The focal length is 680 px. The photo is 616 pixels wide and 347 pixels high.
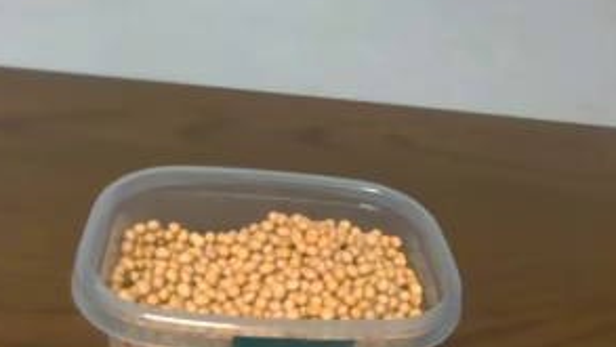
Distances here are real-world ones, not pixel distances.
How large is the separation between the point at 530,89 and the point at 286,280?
1.425 ft

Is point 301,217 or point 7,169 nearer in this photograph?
point 301,217

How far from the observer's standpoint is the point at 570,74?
651mm

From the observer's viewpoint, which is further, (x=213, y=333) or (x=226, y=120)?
(x=226, y=120)

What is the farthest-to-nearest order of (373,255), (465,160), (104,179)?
(465,160), (104,179), (373,255)

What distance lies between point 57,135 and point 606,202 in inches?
16.50

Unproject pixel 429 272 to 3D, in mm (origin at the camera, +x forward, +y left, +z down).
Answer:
(306, -56, 45)

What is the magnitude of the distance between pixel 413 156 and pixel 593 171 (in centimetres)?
16.0

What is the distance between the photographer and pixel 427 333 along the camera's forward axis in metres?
0.265

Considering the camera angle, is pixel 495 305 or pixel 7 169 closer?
pixel 495 305

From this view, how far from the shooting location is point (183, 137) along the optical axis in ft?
1.742

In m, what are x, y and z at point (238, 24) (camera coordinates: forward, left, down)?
(0.595, 0.058, -0.127)

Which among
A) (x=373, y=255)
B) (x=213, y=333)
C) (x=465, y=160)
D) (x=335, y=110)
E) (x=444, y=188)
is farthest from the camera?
(x=335, y=110)

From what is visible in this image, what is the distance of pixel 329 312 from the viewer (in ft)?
0.927

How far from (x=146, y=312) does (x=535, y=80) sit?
0.503 m

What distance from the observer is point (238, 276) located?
314 mm

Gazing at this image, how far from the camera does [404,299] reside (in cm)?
29.6

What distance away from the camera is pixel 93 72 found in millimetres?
602

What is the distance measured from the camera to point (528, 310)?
0.389 meters

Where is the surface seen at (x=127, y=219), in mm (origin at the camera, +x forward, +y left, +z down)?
(320, 82, 22)

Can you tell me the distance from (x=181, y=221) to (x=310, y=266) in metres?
0.073

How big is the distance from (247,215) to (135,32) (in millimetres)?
300

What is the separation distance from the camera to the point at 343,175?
20.03 inches
